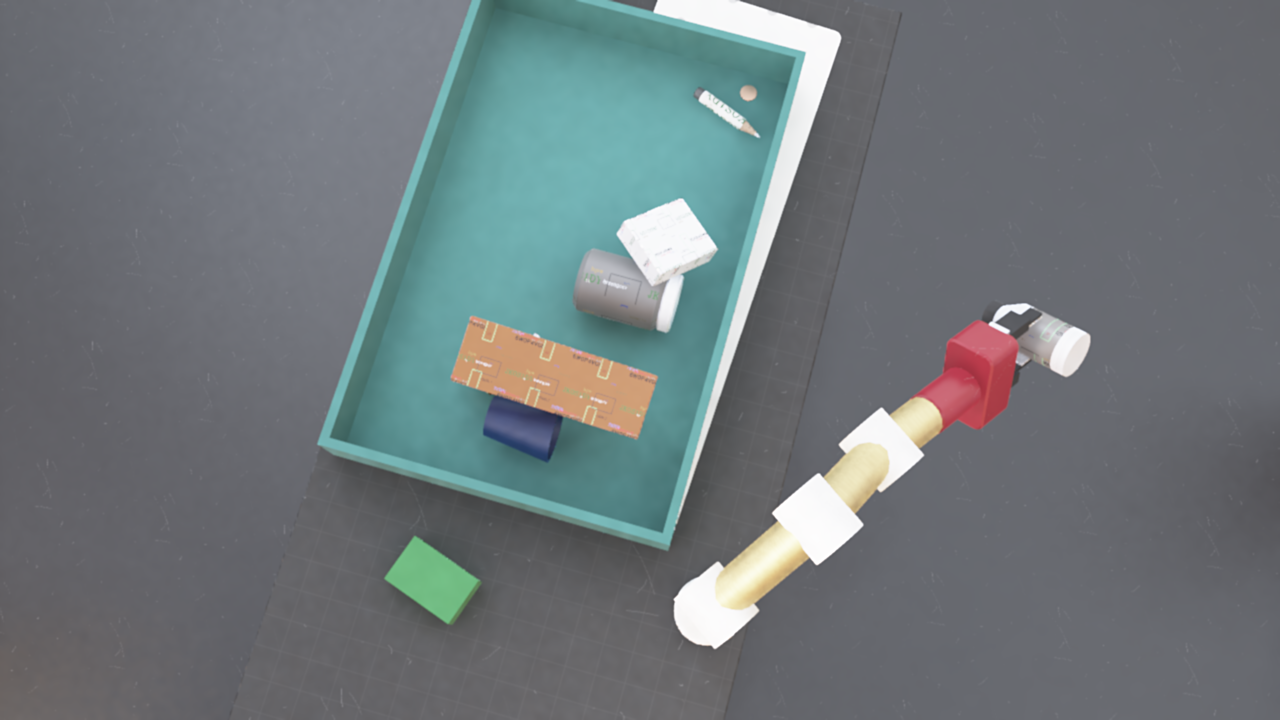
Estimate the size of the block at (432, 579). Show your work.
Actual span: about 8.9 cm
Edges: (400, 557), (465, 603)
Apparent span = sqrt((465 - 400)^2 + (603 - 557)^2) = 80 px
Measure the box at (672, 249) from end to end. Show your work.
Actual span: about 8.1 cm
Edges: (647, 212), (686, 270)
Apparent span = sqrt((686 - 647)^2 + (270 - 212)^2) = 70 px
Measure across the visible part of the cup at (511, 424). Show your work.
Actual span: about 8.2 cm
Edges: (486, 416), (556, 439)
Apparent span = sqrt((556 - 486)^2 + (439 - 416)^2) = 74 px
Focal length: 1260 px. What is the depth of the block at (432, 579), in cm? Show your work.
Depth = focal length * actual span / apparent span = 1260 * 8.9 / 80 = 140.2 cm
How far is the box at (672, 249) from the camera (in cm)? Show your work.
Depth = focal length * actual span / apparent span = 1260 * 8.1 / 70 = 145.8 cm
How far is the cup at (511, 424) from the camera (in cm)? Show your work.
Depth = focal length * actual span / apparent span = 1260 * 8.2 / 74 = 139.6 cm
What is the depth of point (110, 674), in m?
2.013
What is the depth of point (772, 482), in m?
1.438
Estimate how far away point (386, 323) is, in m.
1.475
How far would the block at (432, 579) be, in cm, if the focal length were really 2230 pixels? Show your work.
Depth = focal length * actual span / apparent span = 2230 * 8.9 / 80 = 248.1 cm
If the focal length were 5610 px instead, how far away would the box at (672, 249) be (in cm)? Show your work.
Depth = focal length * actual span / apparent span = 5610 * 8.1 / 70 = 649.2 cm
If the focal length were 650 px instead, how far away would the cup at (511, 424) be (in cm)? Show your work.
Depth = focal length * actual span / apparent span = 650 * 8.2 / 74 = 72.0 cm
